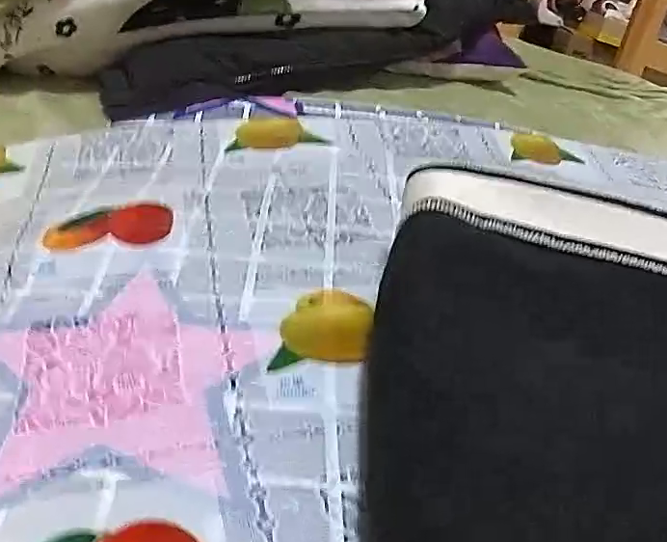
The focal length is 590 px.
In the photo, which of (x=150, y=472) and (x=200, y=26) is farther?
(x=200, y=26)

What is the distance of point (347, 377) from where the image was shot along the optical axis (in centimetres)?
26.1

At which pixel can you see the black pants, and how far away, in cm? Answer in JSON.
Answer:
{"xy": [635, 447], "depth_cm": 19.0}

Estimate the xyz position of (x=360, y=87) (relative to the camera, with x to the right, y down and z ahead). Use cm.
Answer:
(2.2, -21.5, 67.0)

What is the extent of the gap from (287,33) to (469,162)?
270mm

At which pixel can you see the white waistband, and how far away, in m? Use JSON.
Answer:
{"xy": [635, 226], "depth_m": 0.304}

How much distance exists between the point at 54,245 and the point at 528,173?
1.226ft

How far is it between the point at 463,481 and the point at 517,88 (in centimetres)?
72.7

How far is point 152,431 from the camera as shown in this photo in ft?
0.73

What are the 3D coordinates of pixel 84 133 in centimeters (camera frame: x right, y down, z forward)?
(-21.4, -12.7, 47.0)

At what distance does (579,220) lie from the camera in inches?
11.88

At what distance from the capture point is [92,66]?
2.035ft

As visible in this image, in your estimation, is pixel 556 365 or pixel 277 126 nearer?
pixel 556 365

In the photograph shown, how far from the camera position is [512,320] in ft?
0.81

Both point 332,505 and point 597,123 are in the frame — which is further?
point 597,123

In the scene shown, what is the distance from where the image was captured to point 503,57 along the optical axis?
756 mm

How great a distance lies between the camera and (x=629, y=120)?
2.597 feet

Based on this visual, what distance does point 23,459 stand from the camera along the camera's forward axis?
205mm

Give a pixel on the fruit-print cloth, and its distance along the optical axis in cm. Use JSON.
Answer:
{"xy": [78, 399], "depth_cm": 23.5}

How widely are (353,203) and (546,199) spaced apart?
134mm
